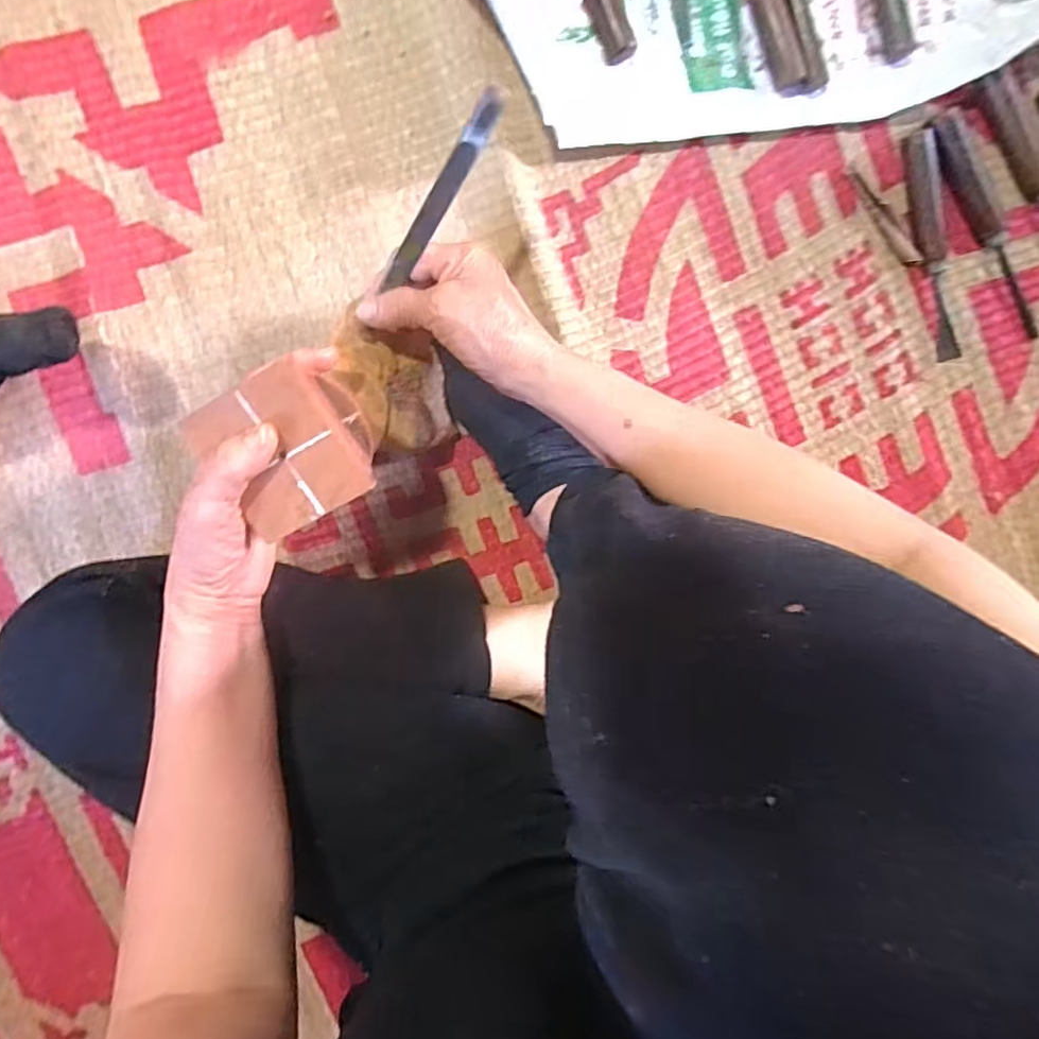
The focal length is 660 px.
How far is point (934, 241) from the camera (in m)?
0.490
